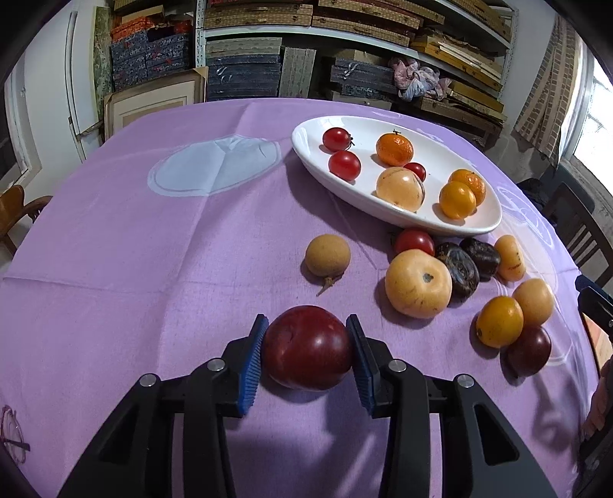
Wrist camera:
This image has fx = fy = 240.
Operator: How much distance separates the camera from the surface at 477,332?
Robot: 0.131 m
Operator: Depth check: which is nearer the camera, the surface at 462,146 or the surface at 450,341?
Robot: The surface at 450,341
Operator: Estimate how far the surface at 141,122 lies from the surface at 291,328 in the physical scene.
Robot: 0.619 m
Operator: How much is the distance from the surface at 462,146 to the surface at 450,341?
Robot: 0.585 m
